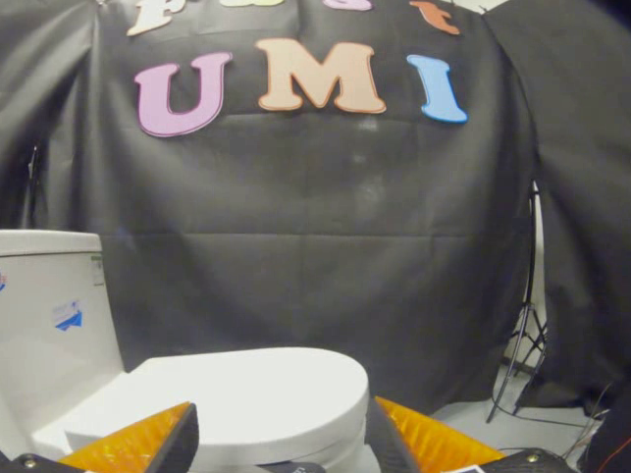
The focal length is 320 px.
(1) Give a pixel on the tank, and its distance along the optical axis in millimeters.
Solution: (26, 322), 308 millimetres
